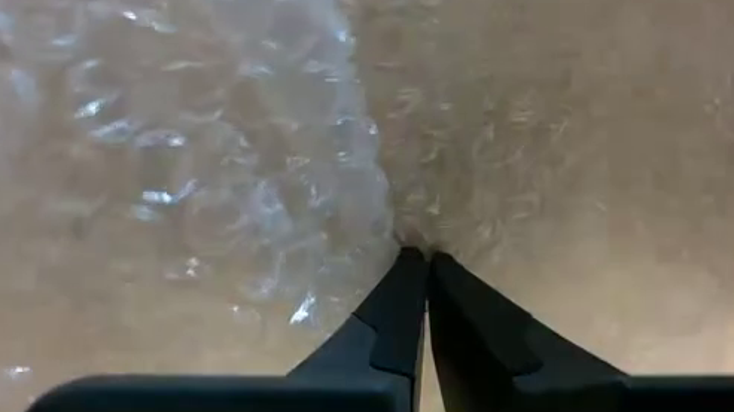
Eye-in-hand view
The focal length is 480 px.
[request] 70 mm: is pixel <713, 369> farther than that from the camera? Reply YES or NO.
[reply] YES
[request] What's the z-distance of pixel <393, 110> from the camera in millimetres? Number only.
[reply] 87
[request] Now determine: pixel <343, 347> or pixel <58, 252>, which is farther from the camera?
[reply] pixel <58, 252>
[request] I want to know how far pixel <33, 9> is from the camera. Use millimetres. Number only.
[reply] 74
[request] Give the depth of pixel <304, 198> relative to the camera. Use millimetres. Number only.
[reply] 91
